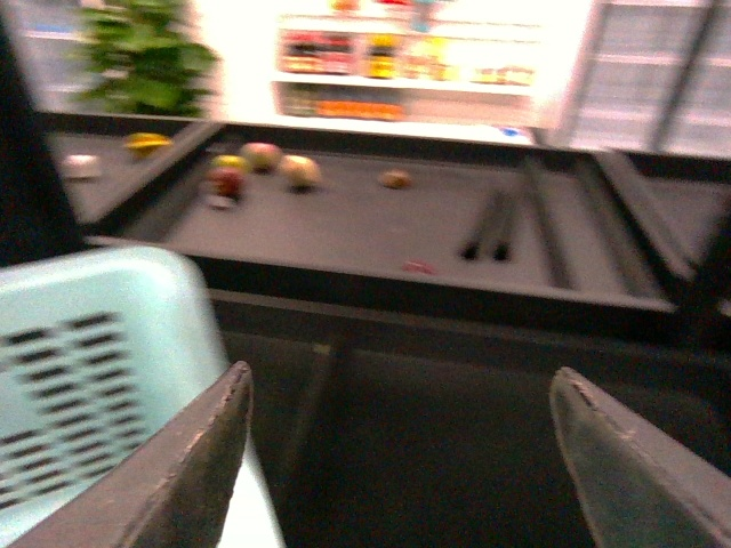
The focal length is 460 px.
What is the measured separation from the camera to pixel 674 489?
0.215 ft

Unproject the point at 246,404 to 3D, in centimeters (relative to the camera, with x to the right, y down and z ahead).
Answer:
(-2.5, 2.7, 9.6)

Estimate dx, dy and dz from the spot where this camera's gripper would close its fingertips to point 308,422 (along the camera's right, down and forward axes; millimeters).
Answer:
(-83, 168, 501)

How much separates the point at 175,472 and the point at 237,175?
1.22 metres

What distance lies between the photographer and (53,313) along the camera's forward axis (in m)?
0.26

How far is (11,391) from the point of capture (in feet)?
0.90

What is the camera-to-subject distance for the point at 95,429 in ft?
1.05

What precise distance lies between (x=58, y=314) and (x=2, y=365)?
0.05m

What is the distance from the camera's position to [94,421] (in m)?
0.31

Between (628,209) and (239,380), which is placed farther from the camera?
(628,209)

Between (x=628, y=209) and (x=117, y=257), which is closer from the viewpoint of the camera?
(x=117, y=257)

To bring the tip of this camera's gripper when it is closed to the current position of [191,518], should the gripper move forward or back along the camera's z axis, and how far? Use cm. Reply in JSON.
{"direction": "back", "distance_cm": 2.9}

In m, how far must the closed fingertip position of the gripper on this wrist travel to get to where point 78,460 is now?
0.33

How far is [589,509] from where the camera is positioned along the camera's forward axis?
0.09 metres

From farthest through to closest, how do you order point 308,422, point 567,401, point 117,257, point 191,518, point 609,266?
1. point 609,266
2. point 308,422
3. point 117,257
4. point 567,401
5. point 191,518

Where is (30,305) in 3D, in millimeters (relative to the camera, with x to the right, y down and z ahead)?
(-186, 15, 250)

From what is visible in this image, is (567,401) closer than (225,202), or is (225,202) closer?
(567,401)

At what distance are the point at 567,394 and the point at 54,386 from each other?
12.14 inches

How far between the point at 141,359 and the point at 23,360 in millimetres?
65

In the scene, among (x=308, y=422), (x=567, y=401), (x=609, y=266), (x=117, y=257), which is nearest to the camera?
(x=567, y=401)

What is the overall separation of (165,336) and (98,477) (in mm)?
164

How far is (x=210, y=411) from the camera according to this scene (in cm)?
8.0

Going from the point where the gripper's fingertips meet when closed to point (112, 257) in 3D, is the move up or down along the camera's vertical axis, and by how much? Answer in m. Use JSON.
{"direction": "up", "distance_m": 0.035}

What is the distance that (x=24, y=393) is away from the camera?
10.95 inches

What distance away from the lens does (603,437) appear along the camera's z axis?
0.263 feet

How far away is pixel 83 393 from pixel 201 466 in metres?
0.28

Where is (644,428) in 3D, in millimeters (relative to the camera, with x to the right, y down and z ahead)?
(47, 25, 76)
